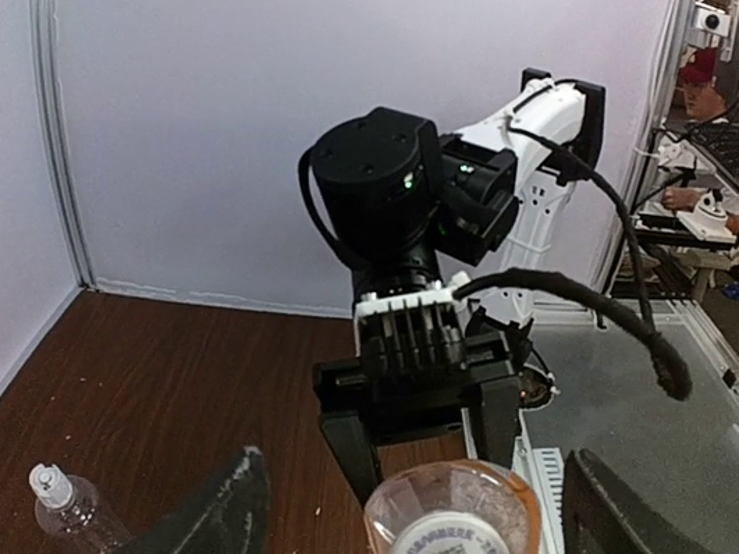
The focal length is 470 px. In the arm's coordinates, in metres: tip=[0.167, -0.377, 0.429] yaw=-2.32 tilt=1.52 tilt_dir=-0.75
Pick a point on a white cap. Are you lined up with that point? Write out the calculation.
White cap: pixel (50, 483)
Going straight down, the gripper lands: below the picture
Offset right in the picture ≈ -0.277 m
Offset up in the picture ≈ 0.081 m
Picture right, in the arm's axes = (cos(yaw), sin(yaw)) = (cos(-2.32), sin(-2.32)) = (-0.681, -0.732)
Picture up, in the arm's axes = (-sin(yaw), cos(yaw)) = (0.732, -0.681)
Move = offset right × picture right + offset up × picture up = -0.277 × (-0.681, -0.732) + 0.081 × (0.732, -0.681) = (0.248, 0.148) m
New position = tip + move = (0.167, -0.377) + (0.248, 0.148) = (0.415, -0.229) m
Length of the move = √(0.248² + 0.148²) = 0.289 m
Lined up (within 0.02 m)? 0.289 ≥ 0.02, so no
